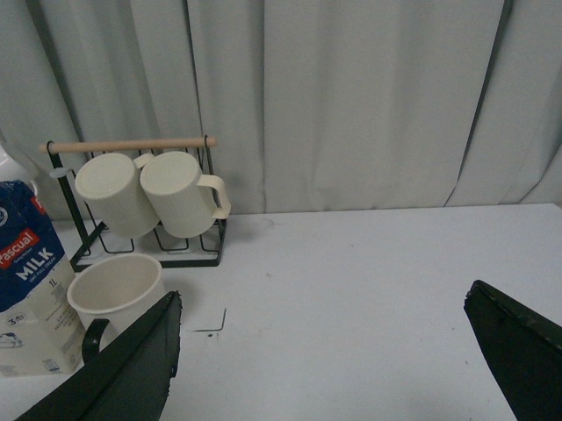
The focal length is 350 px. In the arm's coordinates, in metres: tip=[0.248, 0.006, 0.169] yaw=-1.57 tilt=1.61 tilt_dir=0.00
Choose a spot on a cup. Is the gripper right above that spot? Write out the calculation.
Cup: pixel (118, 294)
Going straight down, the gripper lands: below the picture
Gap right in the picture ≈ -0.210 m
Gap up in the picture ≈ 0.249 m
Picture right, in the arm's axes = (cos(yaw), sin(yaw)) = (cos(-1.57), sin(-1.57)) = (0.001, -1.000)
Picture up, in the arm's axes = (-sin(yaw), cos(yaw)) = (1.000, 0.001)
Move = gap right · picture right + gap up · picture up = -0.210 · (0.001, -1.000) + 0.249 · (1.000, 0.001) = (0.249, 0.210) m
New position = tip + move = (0.248, 0.006) + (0.249, 0.210) = (0.497, 0.216) m
Distance to move = √(0.249² + 0.210²) = 0.326 m
Lined up (within 0.02 m)? 0.326 ≥ 0.02, so no
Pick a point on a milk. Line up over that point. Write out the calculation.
Milk: pixel (31, 281)
Going straight down, the gripper lands: below the picture
Gap right in the picture ≈ -0.241 m
Gap up in the picture ≈ 0.175 m
Picture right, in the arm's axes = (cos(yaw), sin(yaw)) = (cos(-1.57), sin(-1.57)) = (0.001, -1.000)
Picture up, in the arm's axes = (-sin(yaw), cos(yaw)) = (1.000, 0.001)
Move = gap right · picture right + gap up · picture up = -0.241 · (0.001, -1.000) + 0.175 · (1.000, 0.001) = (0.175, 0.241) m
New position = tip + move = (0.248, 0.006) + (0.175, 0.241) = (0.423, 0.247) m
Distance to move = √(0.175² + 0.241²) = 0.298 m
Already lined up (within 0.02 m)? 0.298 ≥ 0.02, so no
